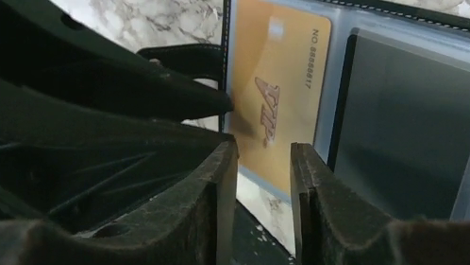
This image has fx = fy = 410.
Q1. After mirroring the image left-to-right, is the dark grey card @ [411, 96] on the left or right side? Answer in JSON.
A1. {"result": "left"}

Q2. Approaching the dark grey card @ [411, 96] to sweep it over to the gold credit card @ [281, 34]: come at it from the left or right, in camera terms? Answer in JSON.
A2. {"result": "right"}

